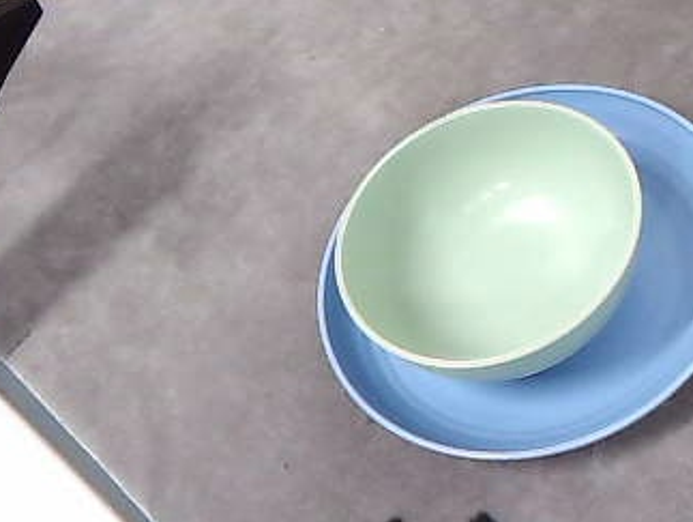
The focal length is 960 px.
From the camera, how far is point (24, 84)? Answer: The depth is 69.7 cm.
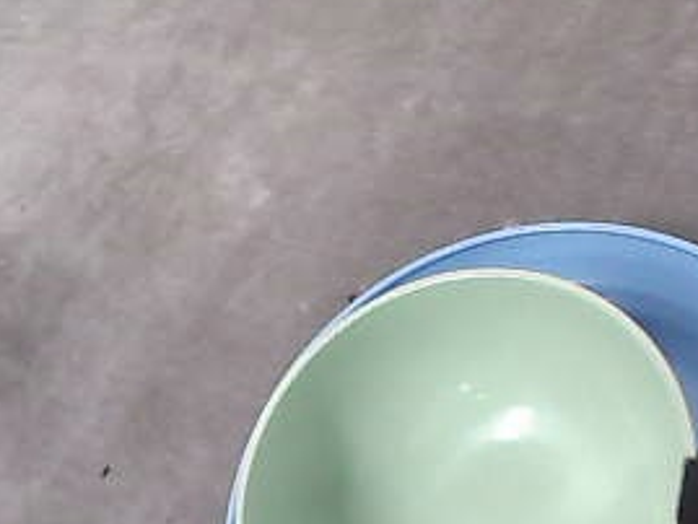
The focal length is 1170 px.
From the camera, how far is point (325, 154)? Answer: The depth is 51.1 cm.
